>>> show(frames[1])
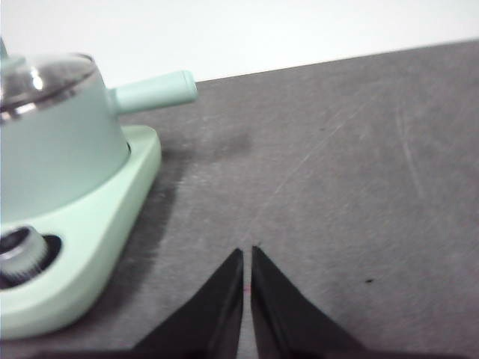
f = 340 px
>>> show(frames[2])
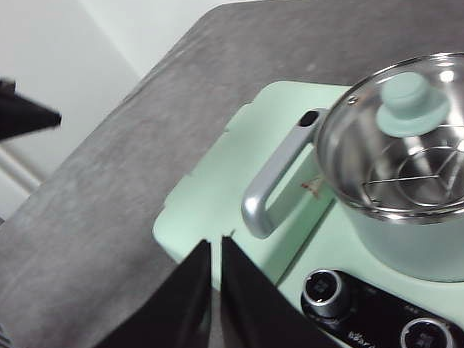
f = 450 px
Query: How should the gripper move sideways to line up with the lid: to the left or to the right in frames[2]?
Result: Right.
